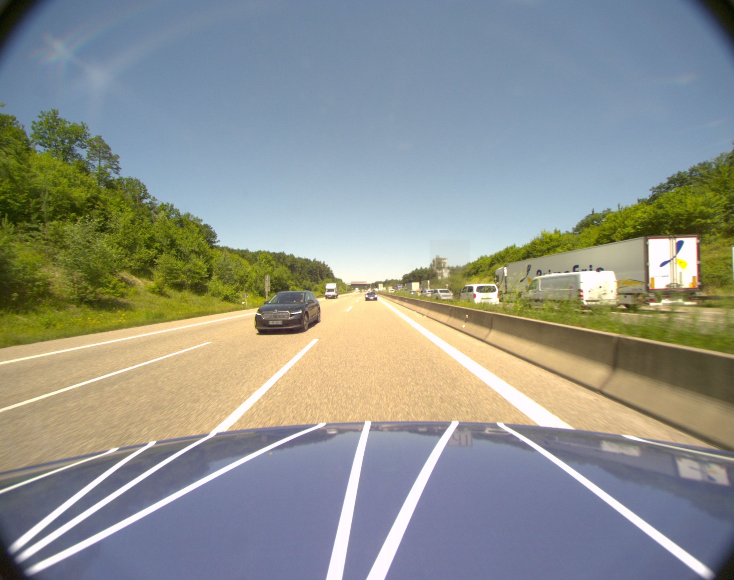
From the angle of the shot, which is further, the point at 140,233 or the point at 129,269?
the point at 140,233

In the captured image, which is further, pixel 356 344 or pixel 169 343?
pixel 169 343

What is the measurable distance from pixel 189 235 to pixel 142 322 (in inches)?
784

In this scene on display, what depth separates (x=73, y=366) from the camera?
6.46m

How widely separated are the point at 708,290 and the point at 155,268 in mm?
41025

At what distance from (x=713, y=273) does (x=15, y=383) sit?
82.9 ft

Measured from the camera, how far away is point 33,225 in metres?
17.8

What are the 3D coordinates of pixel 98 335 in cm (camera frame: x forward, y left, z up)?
(1179, 1236, -196)

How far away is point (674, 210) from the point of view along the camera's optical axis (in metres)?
26.5

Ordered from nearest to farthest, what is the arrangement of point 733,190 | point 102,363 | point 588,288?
point 102,363 → point 588,288 → point 733,190

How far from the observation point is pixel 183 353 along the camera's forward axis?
744 centimetres

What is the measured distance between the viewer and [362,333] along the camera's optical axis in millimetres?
10008

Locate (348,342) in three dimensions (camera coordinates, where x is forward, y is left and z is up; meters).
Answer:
(8.28, 0.63, -1.61)

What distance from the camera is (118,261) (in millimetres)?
19451

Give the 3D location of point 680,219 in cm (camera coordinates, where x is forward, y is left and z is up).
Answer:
(2517, -3052, 717)

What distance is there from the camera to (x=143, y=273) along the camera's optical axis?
23.7 m

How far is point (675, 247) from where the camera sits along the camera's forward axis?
12616 mm

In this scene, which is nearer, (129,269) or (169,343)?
(169,343)

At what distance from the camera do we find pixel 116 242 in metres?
21.8

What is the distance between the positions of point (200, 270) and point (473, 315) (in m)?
28.4

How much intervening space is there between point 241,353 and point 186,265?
24130 millimetres

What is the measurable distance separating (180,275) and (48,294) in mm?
11461

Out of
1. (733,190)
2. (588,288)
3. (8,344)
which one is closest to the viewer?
(8,344)
